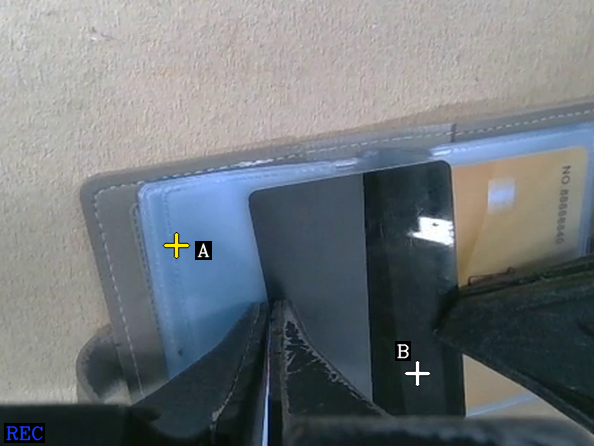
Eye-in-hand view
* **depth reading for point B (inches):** 6.6
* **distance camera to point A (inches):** 5.6
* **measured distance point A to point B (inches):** 3.4
